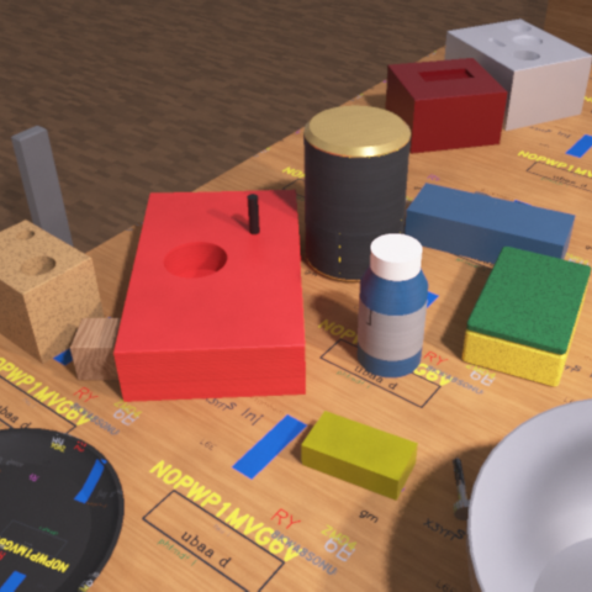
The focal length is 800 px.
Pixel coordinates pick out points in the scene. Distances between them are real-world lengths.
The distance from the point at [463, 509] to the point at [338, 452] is 0.073 metres.
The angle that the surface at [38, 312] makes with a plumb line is 0°.
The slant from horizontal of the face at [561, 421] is 84°.
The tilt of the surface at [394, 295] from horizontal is 64°.
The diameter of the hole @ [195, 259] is 0.043 metres.
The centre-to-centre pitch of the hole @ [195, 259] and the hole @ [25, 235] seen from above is 0.113 metres.
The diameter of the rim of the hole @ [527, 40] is 0.031 metres.
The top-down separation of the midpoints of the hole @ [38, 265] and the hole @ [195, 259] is 0.099 metres.
